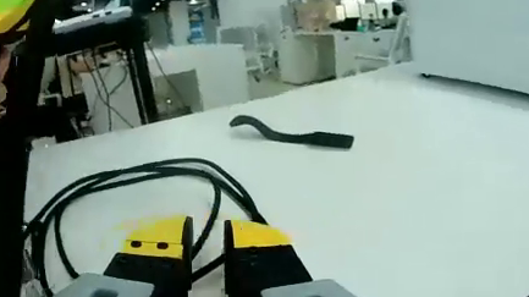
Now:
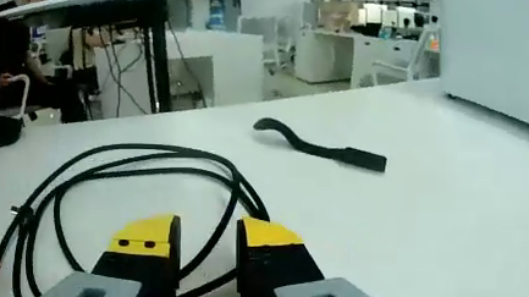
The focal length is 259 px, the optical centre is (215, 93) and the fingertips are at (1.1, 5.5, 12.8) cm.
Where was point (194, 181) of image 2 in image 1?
[183, 184]
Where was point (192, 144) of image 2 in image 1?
[175, 150]
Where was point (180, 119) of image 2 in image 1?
[163, 129]
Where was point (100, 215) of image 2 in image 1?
[98, 220]
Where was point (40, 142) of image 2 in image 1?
[40, 161]
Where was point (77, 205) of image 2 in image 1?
[76, 218]
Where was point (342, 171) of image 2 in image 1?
[311, 154]
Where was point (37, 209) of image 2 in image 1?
[44, 223]
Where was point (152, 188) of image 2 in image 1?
[141, 192]
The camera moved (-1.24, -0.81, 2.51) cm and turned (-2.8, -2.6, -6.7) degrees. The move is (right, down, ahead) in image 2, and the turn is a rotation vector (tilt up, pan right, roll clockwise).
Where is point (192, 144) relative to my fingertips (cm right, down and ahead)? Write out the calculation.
Same point in image 1: (175, 150)
Lens distortion: too large to triangulate
Estimated depth ≈ 26.0 cm
Right of the camera ≈ -2.3 cm
Down from the camera ≈ 5.3 cm
From the fingertips = (right, down, depth) − fingertips = (-2.3, 5.3, 26.0) − (1.1, 5.5, 12.8) = (-3.4, -0.2, 13.2) cm
Between the fingers? no
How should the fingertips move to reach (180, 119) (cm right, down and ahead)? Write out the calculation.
Same point in image 1: (163, 129)
Lens distortion: small
Without the rotation = (163, 129) rotated by (2.8, 2.6, 6.7) degrees = (172, 110)
Shift in y = 110 − 119 = -9 px, too small to triangulate
Estimated depth ≈ 33.3 cm
Right of the camera = (x − centre x) × depth / focal length = (180 − 215) × 33.3 / 259 = -4.5 cm
Down from the camera = (y − centre y) × depth / focal length = (119 − 93) × 33.3 / 259 = 3.3 cm
From the fingertips = (right, down, depth) − fingertips = (-4.5, 3.3, 33.3) − (1.1, 5.5, 12.8) = (-5.6, -2.2, 20.5) cm
Between the fingers? no
